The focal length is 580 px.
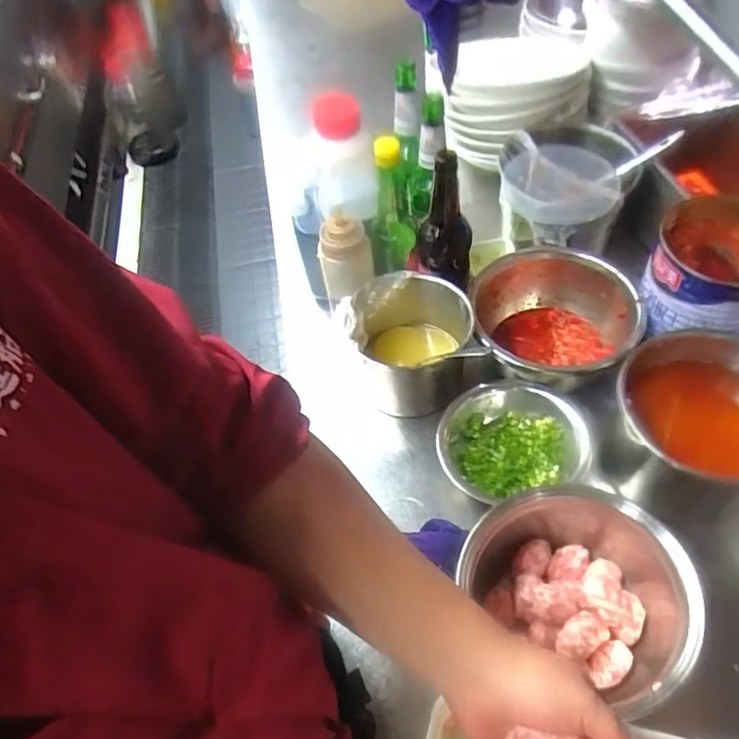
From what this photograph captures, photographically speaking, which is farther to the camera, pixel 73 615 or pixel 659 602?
pixel 659 602

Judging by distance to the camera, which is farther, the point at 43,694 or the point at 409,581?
the point at 409,581

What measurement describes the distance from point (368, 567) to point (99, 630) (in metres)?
0.178

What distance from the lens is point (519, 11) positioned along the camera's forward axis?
109.0cm

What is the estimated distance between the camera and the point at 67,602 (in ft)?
0.683

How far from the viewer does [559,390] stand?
705mm

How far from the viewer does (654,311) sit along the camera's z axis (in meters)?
0.686

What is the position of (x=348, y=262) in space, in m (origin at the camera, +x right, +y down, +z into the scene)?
(-0.021, -0.124, 0.749)

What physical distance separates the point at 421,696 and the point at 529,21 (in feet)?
3.629

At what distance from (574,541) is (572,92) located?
2.190ft

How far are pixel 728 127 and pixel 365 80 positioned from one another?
1.010 meters

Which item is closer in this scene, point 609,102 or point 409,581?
point 409,581

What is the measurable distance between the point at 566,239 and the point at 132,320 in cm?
67.2

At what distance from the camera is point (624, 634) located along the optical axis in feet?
1.697

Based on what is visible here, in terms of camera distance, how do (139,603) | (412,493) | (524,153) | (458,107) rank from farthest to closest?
(458,107), (524,153), (412,493), (139,603)

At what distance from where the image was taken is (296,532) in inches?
13.89

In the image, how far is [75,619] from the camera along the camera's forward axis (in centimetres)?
21.0

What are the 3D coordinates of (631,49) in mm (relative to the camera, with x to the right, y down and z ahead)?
(369, -432, 854)

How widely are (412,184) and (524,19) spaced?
1.742ft

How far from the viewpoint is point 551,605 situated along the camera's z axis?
0.518 metres

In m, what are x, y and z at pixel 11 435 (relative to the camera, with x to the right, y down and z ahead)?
(-0.126, 0.026, 0.214)

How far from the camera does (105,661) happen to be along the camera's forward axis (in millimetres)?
218

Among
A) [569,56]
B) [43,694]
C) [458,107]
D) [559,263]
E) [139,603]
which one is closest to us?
[43,694]
